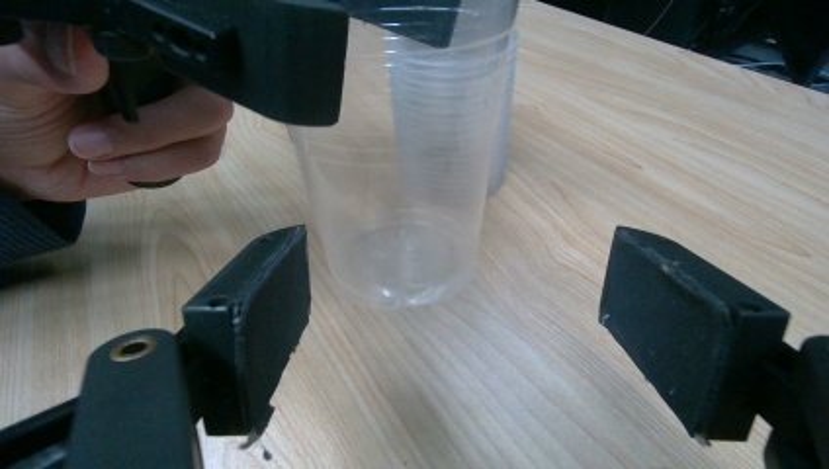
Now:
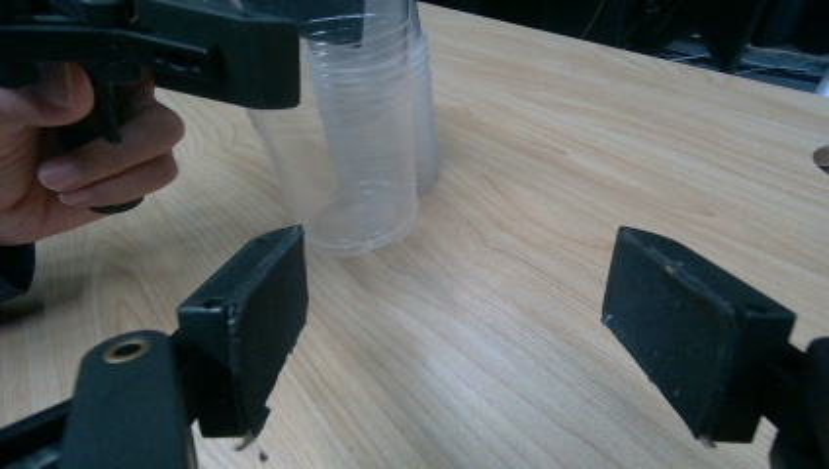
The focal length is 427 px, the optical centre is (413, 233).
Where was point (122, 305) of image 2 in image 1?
[179, 280]
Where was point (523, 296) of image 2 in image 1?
[591, 321]
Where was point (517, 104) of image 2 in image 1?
[589, 108]
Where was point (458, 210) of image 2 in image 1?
[524, 218]
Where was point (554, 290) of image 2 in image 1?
hidden
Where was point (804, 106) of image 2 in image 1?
out of view
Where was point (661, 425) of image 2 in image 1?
out of view
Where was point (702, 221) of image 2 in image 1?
[795, 261]
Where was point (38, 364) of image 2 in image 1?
[99, 330]
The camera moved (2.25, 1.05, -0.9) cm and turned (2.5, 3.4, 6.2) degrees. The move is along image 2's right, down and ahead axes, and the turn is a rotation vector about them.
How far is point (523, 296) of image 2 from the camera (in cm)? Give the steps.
Same point in image 1: (591, 321)
Lens distortion: small
With the camera's turn undone = (591, 321) rotated by (-2.5, -3.4, -6.2) degrees = (573, 320)
Parallax in x = 573 - 523 = 50 px
Pixels from centre = 573 - 413 = 160 px
Depth = (focal length · move right - pixels from centre · move ahead) / parallax = (427 · 2.25 - 160 · (-0.9)) / 50 = (960.75 - (-144)) / 50 = 1104.75 / 50 = 22.1 cm
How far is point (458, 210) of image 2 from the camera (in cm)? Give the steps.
Same point in image 1: (524, 218)
Lens distortion: small
With the camera's turn undone = (524, 218) rotated by (-2.5, -3.4, -6.2) degrees = (496, 226)
Parallax in x = 496 - 458 = 38 px
Pixels from centre = 496 - 413 = 83 px
Depth = (focal length · move right - pixels from centre · move ahead) / parallax = (427 · 2.25 - 83 · (-0.9)) / 38 = (960.75 - (-74.7)) / 38 = 1035.45 / 38 = 27.2 cm
